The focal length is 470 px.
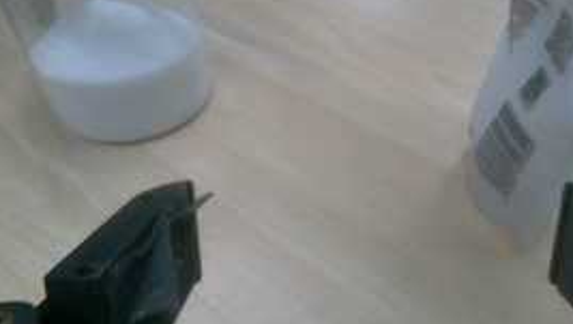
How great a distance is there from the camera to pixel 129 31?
0.20 metres

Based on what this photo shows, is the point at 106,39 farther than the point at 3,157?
No

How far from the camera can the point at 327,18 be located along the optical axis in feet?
1.04

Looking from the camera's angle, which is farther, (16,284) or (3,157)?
(3,157)

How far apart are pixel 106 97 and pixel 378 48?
0.523 ft

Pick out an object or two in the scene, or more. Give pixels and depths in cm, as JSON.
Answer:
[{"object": "pouch", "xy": [565, 54], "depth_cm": 13.9}]

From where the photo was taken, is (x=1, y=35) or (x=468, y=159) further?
(x=1, y=35)

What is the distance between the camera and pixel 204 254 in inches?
7.25

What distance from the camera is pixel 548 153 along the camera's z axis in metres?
0.15

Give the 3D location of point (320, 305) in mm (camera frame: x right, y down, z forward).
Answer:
(12, 51, 165)

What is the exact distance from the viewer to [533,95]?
15.3cm

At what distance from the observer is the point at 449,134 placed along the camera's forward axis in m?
0.23

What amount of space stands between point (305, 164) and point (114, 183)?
8.6cm

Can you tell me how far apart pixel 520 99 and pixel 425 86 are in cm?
9.9

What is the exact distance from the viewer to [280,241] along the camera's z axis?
0.19 m

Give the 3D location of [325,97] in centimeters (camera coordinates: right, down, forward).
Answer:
(2.1, -3.5, 25.3)

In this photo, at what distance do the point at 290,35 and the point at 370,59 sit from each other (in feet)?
0.18

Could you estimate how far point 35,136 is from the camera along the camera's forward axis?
0.794 ft
